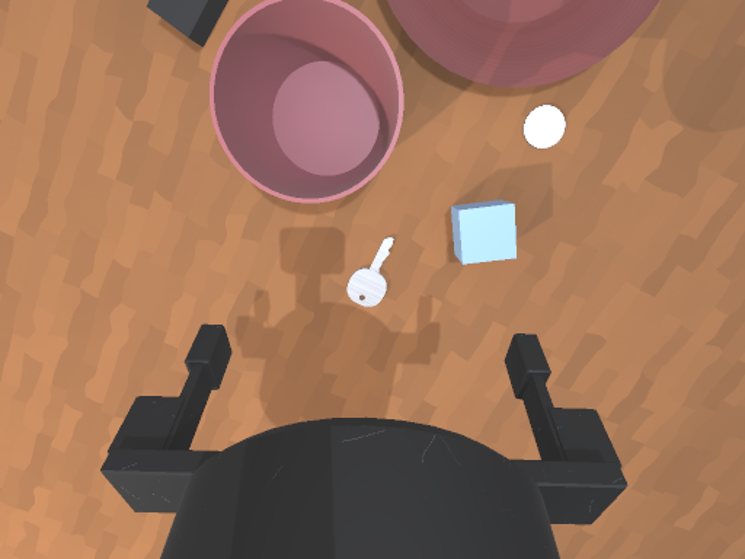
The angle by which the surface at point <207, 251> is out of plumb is 90 deg.
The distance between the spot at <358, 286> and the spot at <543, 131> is 15cm.
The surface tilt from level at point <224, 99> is 88 deg.
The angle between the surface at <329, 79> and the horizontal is 0 deg.
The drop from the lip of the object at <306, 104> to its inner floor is 6cm.
